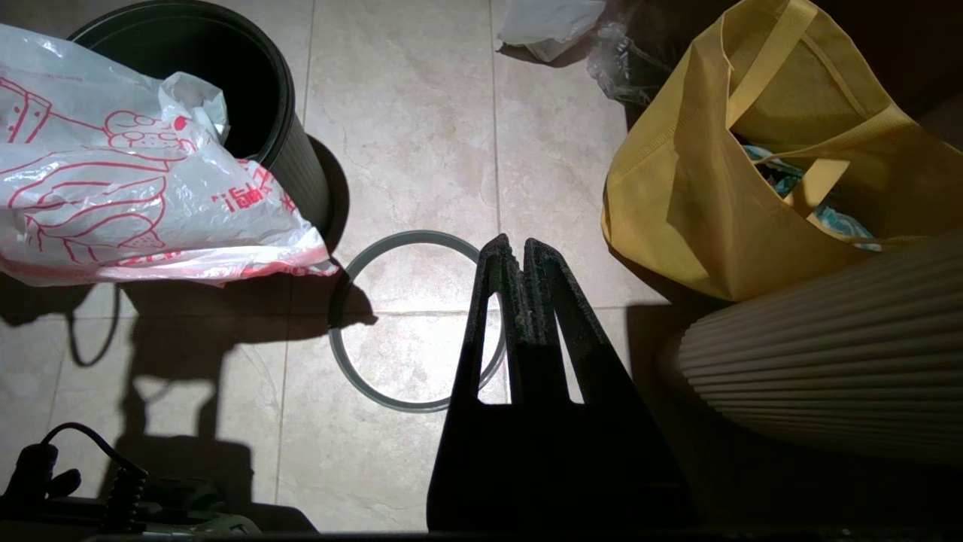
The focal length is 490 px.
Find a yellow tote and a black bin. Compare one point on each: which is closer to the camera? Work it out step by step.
Yellow tote: pixel (773, 83), depth ≈ 48.0 cm
Black bin: pixel (165, 36), depth ≈ 53.4 cm
Comparison: 48.0 < 53.4
Answer: yellow tote
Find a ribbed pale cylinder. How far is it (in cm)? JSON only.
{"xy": [824, 362], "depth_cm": 38.7}
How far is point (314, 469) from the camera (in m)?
0.636
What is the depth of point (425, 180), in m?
0.747
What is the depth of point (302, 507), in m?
0.623
